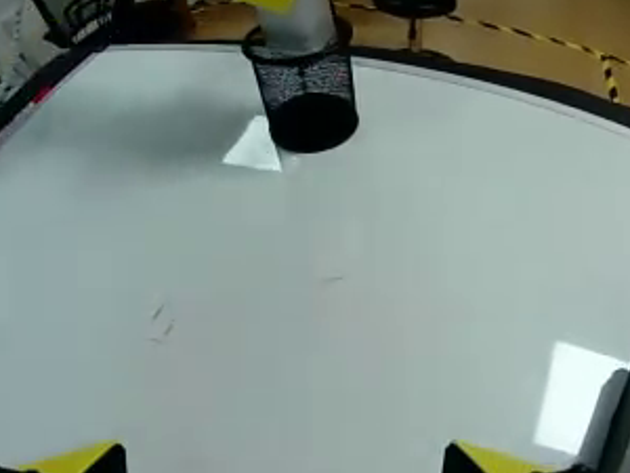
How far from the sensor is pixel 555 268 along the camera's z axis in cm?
28.1

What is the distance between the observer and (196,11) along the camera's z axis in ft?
8.655

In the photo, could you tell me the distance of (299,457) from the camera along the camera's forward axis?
9.06 inches

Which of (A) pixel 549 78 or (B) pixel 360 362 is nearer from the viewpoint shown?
(B) pixel 360 362

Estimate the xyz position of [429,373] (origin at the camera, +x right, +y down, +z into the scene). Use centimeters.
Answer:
(7.0, 8.0, 25.1)

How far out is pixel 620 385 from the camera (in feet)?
0.730

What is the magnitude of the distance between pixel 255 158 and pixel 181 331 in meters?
0.170

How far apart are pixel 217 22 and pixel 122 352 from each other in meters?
2.617

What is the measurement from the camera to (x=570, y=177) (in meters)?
0.328

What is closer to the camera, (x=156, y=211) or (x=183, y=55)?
(x=156, y=211)

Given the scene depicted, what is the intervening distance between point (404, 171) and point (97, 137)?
34.0 centimetres

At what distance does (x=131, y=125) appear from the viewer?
1.497ft

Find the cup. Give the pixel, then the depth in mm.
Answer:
[303, 95], 341 mm

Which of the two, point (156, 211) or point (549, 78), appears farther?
point (549, 78)

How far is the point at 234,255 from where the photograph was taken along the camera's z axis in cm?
32.5

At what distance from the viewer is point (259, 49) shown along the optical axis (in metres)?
0.342

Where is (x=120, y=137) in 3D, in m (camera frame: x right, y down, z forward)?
(-0.210, -0.113, 0.446)

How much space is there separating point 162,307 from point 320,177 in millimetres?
162
